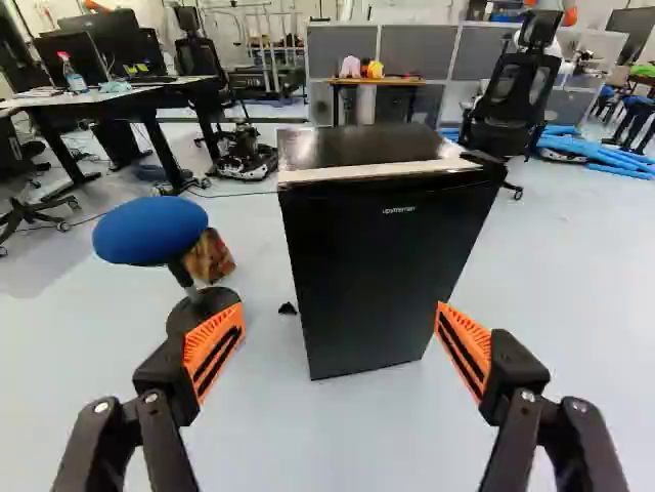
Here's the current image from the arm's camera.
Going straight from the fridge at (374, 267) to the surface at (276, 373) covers 66.2cm.
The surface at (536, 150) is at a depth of 279.5cm.
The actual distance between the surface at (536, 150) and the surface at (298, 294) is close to 350.5cm.
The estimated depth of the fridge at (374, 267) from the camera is 59.0cm.
